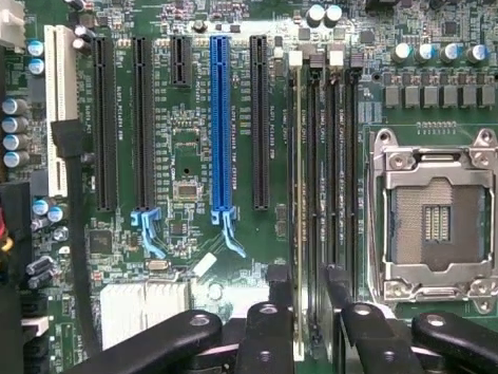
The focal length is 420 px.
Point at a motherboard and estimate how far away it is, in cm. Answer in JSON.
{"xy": [186, 144], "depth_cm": 22.4}
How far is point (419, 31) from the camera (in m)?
0.23
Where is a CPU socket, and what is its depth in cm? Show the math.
Location: (435, 219)
Endpoints: (436, 148), (436, 300)
Span in pixels = 300 - 148 = 152 px
Actual span ≈ 8.3 cm
Distance from the camera = focal length * actual span / span in pixels = 420 * 8.3 / 152 = 22.9 cm
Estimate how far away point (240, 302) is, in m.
0.23
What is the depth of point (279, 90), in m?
0.22
